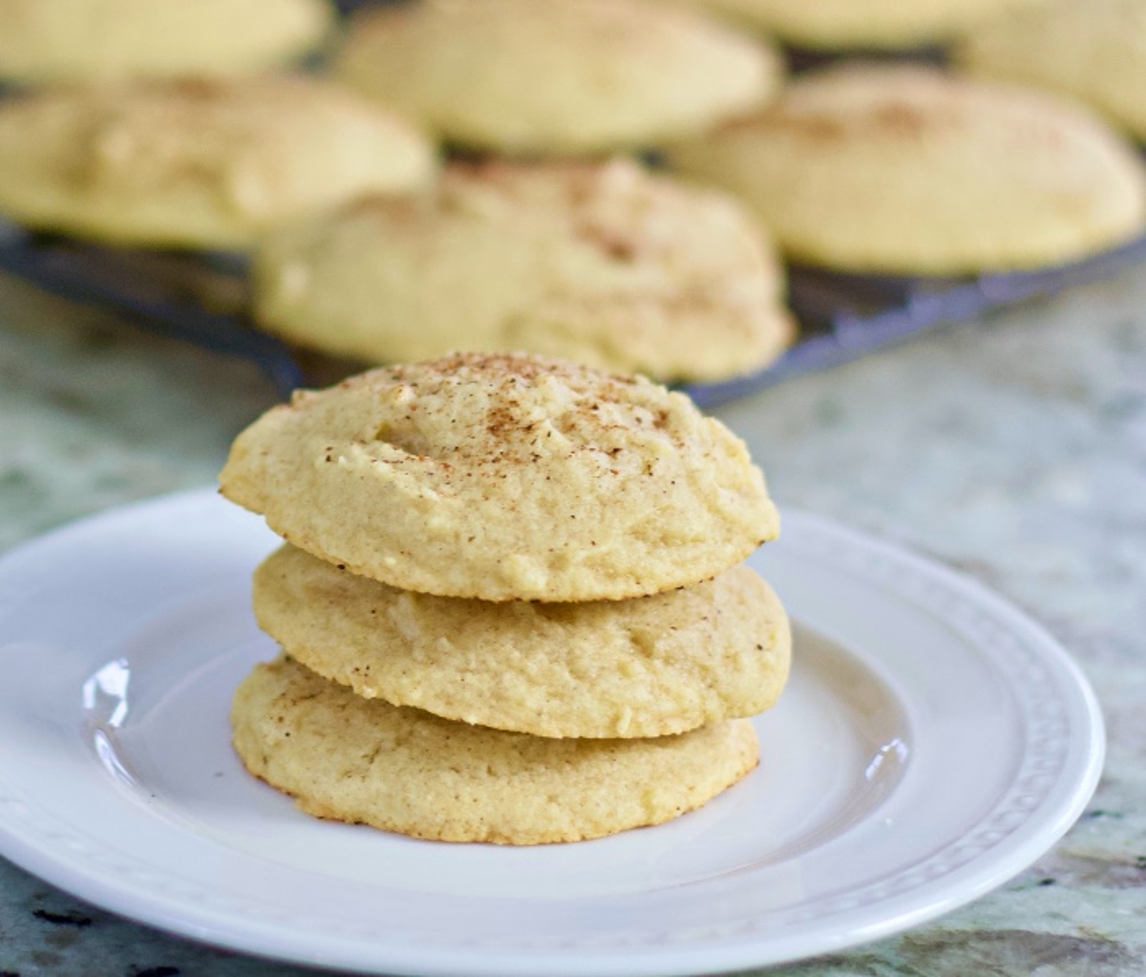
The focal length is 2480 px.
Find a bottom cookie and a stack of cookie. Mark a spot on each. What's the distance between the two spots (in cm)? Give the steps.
Bottom cookie: at (467, 765), depth ≈ 33.9 cm
Stack of cookie: at (506, 599), depth ≈ 32.9 cm
Gap across the image ≈ 2.4 cm
Depth gap = 33.9 − 32.9 = 1.0 cm
Straight-line distance = √(gap across the image² + depth gap²) = √(2.4² + 1.0²) = 2.6 cm
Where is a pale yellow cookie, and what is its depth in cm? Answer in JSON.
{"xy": [505, 481], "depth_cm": 33.1}
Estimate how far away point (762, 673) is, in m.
0.344
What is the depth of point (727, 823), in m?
0.343
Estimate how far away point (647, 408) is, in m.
0.355
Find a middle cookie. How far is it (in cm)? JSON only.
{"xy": [534, 648], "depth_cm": 33.4}
